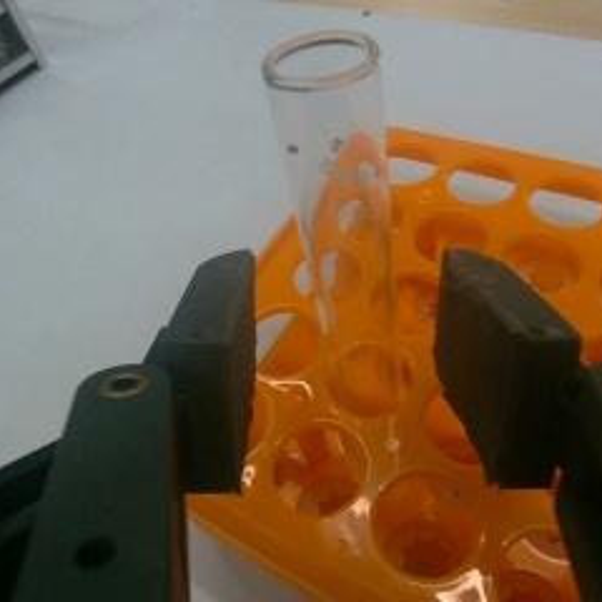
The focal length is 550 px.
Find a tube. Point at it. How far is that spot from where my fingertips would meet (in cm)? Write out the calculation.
Where the fingertips would meet: at (351, 332), depth ~ 11.2 cm
Tube: at (332, 96), depth ~ 6.7 cm
Forward = object depth - fingertip depth = 6.7 - 11.2 = -4.5 cm
Right of the fingertips ~ -0.6 cm
Down from the fingertips ~ -3.2 cm
Distance = sqrt(forward**2 + right**2 + down**2) = sqrt((-4.5)**2 + (-0.6)**2 + (-3.2)**2) = 5.6 cm
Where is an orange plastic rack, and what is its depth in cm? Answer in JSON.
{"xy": [369, 517], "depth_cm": 9.9}
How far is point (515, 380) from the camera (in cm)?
7.2
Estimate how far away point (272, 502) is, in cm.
10.4
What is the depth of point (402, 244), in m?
0.139
